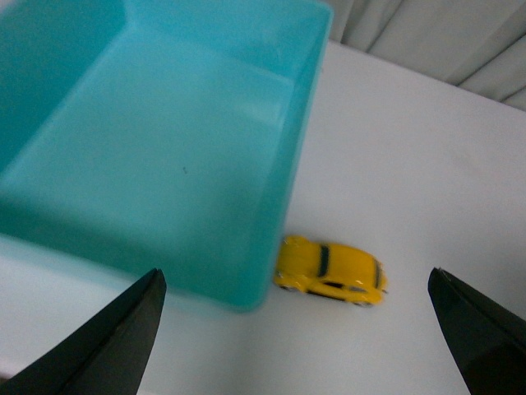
Question: left or right of the gripper, the toy? Answer in JSON.
Answer: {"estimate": "right"}

Question: Fingertips to the teal bin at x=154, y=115: how far? [cm] Answer in JSON.
Answer: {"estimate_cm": 31.5}

Question: Along the tool's pointing axis, how far past the tip is the toy? [cm] Answer in JSON.
Answer: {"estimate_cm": 13.3}

